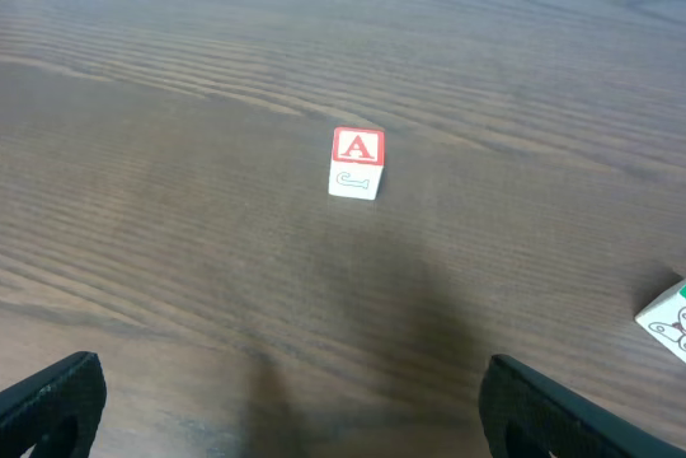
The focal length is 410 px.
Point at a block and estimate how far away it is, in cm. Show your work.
Pixel: (357, 152)
Edges: (354, 198), (360, 129)
Apparent size = √((360 − 354)² + (198 − 129)²) = 69 px
Physical size ≈ 4.1 cm
Depth = focal length × physical size / apparent size = 410 × 4.1 / 69 = 24.4 cm
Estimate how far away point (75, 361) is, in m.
0.09
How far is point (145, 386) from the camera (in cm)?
19.6
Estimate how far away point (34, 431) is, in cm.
7.2
